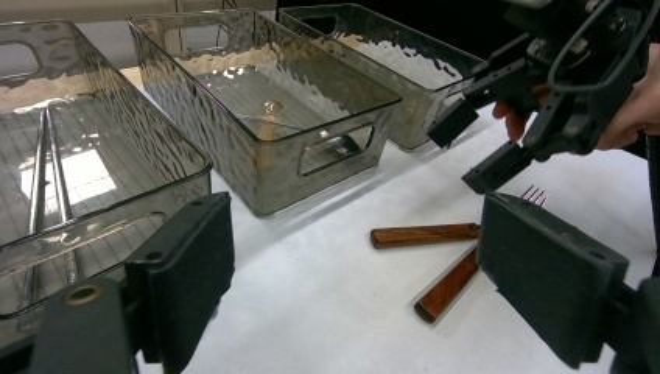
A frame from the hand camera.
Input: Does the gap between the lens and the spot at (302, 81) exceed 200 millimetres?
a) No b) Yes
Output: b)
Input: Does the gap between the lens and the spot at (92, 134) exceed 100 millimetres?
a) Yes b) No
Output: a)
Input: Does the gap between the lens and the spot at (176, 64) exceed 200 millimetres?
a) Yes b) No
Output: a)
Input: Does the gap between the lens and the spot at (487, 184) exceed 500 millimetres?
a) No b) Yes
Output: a)
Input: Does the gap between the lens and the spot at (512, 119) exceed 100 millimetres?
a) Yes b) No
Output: a)
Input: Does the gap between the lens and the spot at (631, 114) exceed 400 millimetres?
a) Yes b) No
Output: b)
